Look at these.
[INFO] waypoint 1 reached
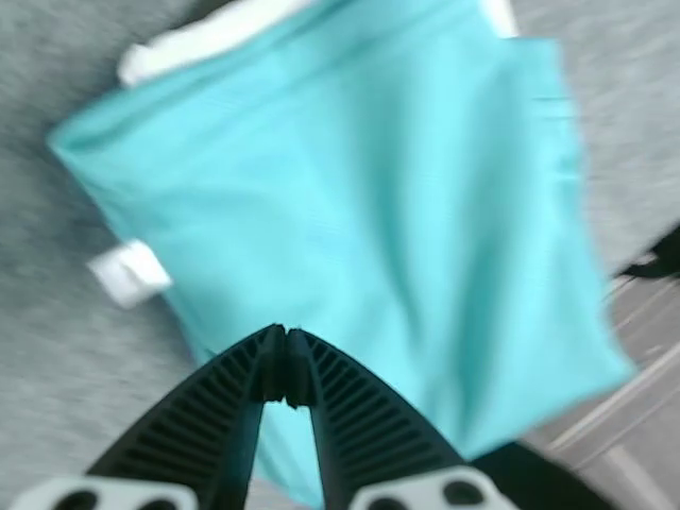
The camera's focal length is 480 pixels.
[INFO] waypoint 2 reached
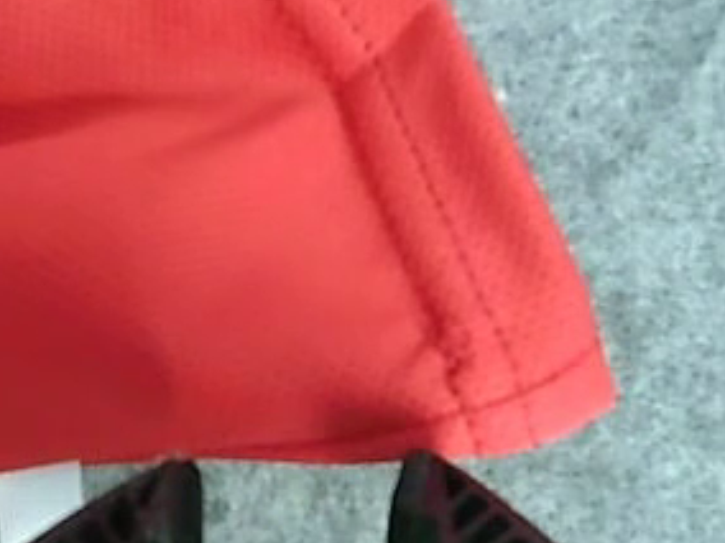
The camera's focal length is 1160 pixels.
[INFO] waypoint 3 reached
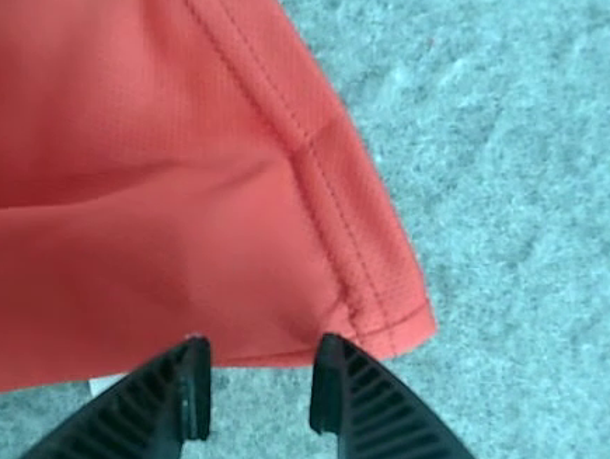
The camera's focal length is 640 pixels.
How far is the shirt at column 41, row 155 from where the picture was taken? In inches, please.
about 5.5 in
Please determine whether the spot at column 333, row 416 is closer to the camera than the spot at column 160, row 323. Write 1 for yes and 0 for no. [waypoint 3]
1
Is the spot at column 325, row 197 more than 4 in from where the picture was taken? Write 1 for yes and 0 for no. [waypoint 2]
1
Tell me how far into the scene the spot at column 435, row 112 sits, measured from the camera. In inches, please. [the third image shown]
about 6.1 in
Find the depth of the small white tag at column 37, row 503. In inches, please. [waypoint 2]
about 6.1 in
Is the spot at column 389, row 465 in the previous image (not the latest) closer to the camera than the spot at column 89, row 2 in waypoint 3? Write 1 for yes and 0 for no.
0
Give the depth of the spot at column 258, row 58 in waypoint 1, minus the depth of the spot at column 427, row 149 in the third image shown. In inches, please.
1.4 in
